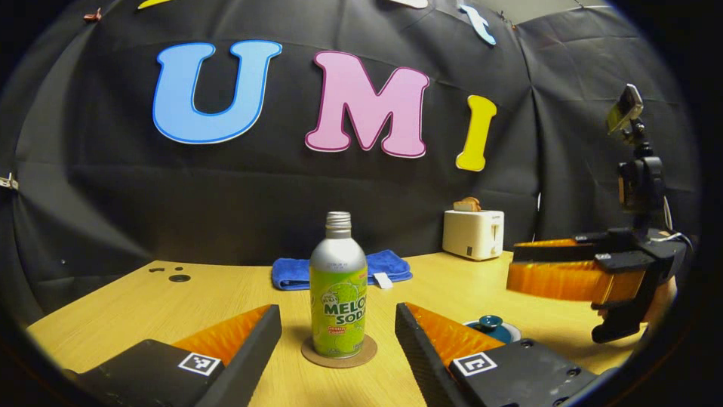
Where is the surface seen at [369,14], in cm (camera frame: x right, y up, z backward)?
(3.8, 64.2, -52.1)

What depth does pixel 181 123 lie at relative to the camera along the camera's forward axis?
39.8cm

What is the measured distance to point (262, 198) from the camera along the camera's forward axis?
0.532 m

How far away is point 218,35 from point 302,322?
70.4cm

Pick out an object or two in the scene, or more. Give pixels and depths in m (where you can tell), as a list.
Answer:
- silver-and-green water bottle (338, 291)
- blue teacup lid (493, 324)
- round brown coaster (339, 363): 0.203 m
- wooden table (211, 291): 0.368 m

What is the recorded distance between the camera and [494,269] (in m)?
0.567

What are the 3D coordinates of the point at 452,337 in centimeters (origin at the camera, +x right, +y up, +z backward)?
(4.5, -7.3, -9.5)

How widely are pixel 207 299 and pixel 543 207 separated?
122.0cm

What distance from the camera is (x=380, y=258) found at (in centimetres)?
63.1

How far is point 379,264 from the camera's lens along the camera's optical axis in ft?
1.898

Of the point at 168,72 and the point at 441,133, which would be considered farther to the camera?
the point at 441,133

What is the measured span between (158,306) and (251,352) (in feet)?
1.116

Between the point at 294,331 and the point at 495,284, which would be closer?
the point at 294,331

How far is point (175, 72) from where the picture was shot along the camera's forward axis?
13.79 inches

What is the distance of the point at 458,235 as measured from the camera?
75.7 cm

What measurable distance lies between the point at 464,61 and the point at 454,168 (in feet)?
1.518

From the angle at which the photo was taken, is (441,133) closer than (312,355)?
No

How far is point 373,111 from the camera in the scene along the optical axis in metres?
0.580
